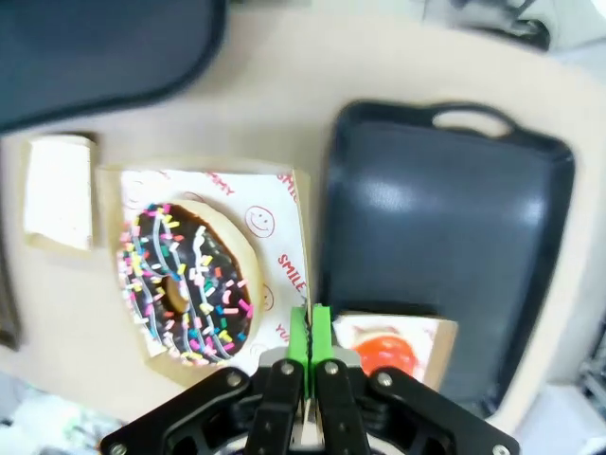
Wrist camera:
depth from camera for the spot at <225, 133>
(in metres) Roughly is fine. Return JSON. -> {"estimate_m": 0.34}
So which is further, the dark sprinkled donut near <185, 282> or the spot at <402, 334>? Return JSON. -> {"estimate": "spot at <402, 334>"}
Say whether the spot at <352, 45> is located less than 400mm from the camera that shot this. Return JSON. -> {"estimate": true}
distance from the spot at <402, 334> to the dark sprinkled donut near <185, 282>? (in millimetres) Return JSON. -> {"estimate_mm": 269}
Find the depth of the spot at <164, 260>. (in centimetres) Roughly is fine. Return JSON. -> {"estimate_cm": 16}
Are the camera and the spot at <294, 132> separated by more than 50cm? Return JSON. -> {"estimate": false}
